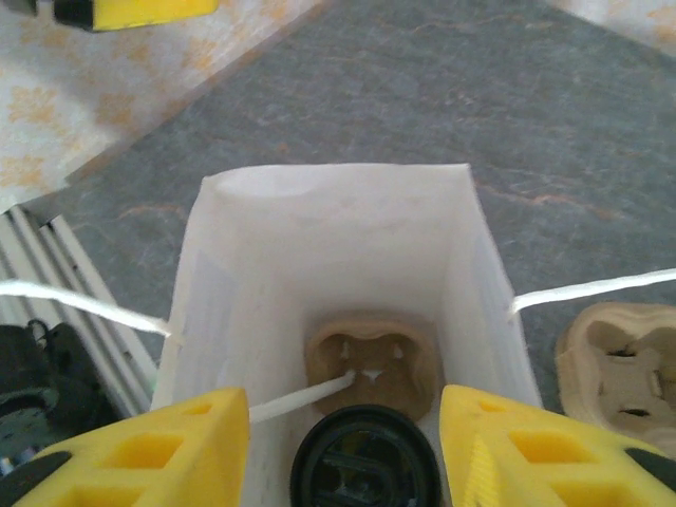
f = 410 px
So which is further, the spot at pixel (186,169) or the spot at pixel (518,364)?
the spot at pixel (186,169)

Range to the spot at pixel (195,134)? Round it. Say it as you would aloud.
fifty-seven centimetres

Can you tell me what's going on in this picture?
A gripper with yellow fingers is held over an open white bag with rope-like handles, which has a brown moulded-pulp holder and a round black-topped object inside, on a dark grey surface.

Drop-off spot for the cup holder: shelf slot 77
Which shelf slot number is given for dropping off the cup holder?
Slot 77

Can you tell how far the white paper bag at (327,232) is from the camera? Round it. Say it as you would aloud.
twenty-two centimetres

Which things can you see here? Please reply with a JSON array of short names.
["white bag", "white cord handles", "brown moulded-pulp holder in the bag", "brown moulded-pulp holder beside the bag", "round black-topped object", "yellow gripper fingers", "grey surface", "patterned wall covering", "ridged metal piece"]

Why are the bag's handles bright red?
The bag's handles are actually white, not red.

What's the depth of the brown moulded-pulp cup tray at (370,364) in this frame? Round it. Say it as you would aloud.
thirty-eight centimetres

